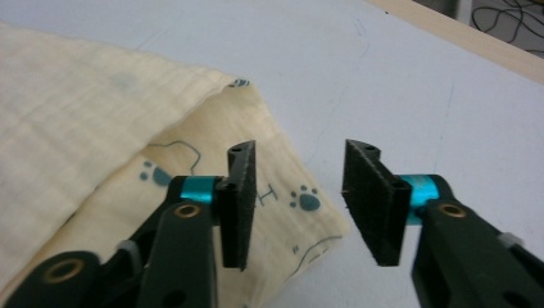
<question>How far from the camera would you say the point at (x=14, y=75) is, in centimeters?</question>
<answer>15.9</answer>
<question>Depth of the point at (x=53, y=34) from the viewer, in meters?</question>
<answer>0.182</answer>
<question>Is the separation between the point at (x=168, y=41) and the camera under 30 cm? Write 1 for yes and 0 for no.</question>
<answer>1</answer>
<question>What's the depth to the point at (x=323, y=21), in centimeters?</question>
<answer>23.1</answer>
